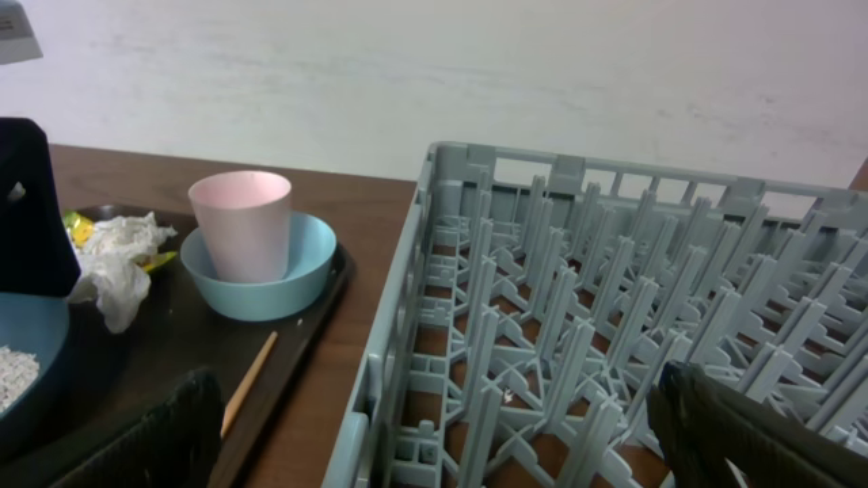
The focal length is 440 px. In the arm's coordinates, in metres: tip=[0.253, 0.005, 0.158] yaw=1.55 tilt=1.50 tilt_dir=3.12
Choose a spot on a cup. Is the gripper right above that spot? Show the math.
Cup: at (246, 248)
Going straight down, the gripper lands: below the image
Error right in the image ~ -0.135 m
Error up in the image ~ 0.220 m
Image right, in the arm's axes = (cos(yaw), sin(yaw)) = (cos(1.55), sin(1.55)) = (0.021, 1.000)
Image up, in the arm's axes = (-sin(yaw), cos(yaw)) = (-1.000, 0.021)
Move = error right * image right + error up * image up = -0.135 * (0.021, 1.000) + 0.220 * (-1.000, 0.021) = (-0.223, -0.130) m
Target = tip + move = (0.253, 0.005) + (-0.223, -0.130) = (0.030, -0.125) m
Length of the move = sqrt((-0.223)**2 + (-0.130)**2) = 0.258 m
Lined up (within 0.02 m)? 0.258 >= 0.02, so no
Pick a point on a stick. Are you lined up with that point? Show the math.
Stick: at (239, 395)
Going straight down, the gripper lands: below the image
Error right in the image ~ -0.113 m
Error up in the image ~ 0.130 m
Image right, in the arm's axes = (cos(yaw), sin(yaw)) = (cos(1.55), sin(1.55)) = (0.021, 1.000)
Image up, in the arm's axes = (-sin(yaw), cos(yaw)) = (-1.000, 0.021)
Move = error right * image right + error up * image up = -0.113 * (0.021, 1.000) + 0.130 * (-1.000, 0.021) = (-0.132, -0.110) m
Target = tip + move = (0.253, 0.005) + (-0.132, -0.110) = (0.121, -0.105) m
Length of the move = sqrt((-0.132)**2 + (-0.110)**2) = 0.172 m
Lined up (within 0.02 m)? 0.172 >= 0.02, so no
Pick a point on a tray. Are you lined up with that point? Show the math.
Tray: at (179, 338)
Going straight down, the gripper lands: below the image
Error right in the image ~ -0.175 m
Error up in the image ~ 0.177 m
Image right, in the arm's axes = (cos(yaw), sin(yaw)) = (cos(1.55), sin(1.55)) = (0.021, 1.000)
Image up, in the arm's axes = (-sin(yaw), cos(yaw)) = (-1.000, 0.021)
Move = error right * image right + error up * image up = -0.175 * (0.021, 1.000) + 0.177 * (-1.000, 0.021) = (-0.181, -0.171) m
Target = tip + move = (0.253, 0.005) + (-0.181, -0.171) = (0.072, -0.166) m
Length of the move = sqrt((-0.181)**2 + (-0.171)**2) = 0.249 m
Lined up (within 0.02 m)? 0.249 >= 0.02, so no
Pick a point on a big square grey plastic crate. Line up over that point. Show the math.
Big square grey plastic crate: at (577, 246)
Going straight down, the gripper lands: below the image
Error right in the image ~ 0.166 m
Error up in the image ~ 0.348 m
Image right, in the arm's axes = (cos(yaw), sin(yaw)) = (cos(1.55), sin(1.55)) = (0.021, 1.000)
Image up, in the arm's axes = (-sin(yaw), cos(yaw)) = (-1.000, 0.021)
Move = error right * image right + error up * image up = 0.166 * (0.021, 1.000) + 0.348 * (-1.000, 0.021) = (-0.345, 0.173) m
Target = tip + move = (0.253, 0.005) + (-0.345, 0.173) = (-0.092, 0.178) m
Length of the move = sqrt((-0.345)**2 + 0.173**2) = 0.386 m
Lined up before moving (within 0.02 m)? 0.386 >= 0.02, so no
